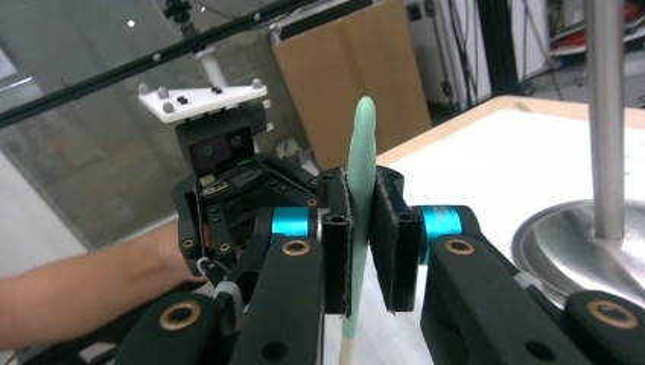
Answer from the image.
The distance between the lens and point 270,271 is 0.06 m.
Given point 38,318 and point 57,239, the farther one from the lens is point 57,239.
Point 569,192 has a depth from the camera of 0.36 m.
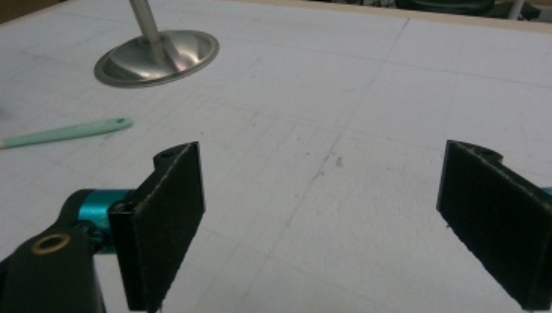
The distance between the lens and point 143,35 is 0.38 m.
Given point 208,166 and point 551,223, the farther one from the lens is point 208,166.
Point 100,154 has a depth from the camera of 0.27 m.
